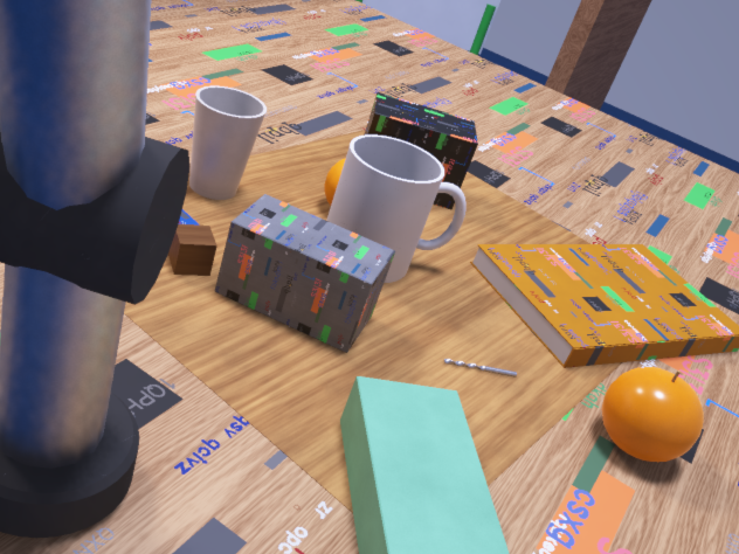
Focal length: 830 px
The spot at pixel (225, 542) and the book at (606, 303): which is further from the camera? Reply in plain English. The more distant is the book at (606, 303).
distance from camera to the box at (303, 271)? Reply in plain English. The box at (303, 271) sits about 64.0cm away.
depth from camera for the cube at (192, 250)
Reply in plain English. 67.2cm, roughly.
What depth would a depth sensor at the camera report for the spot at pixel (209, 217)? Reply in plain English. About 77.1cm from the camera.
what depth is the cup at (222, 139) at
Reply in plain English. Around 76.1cm.
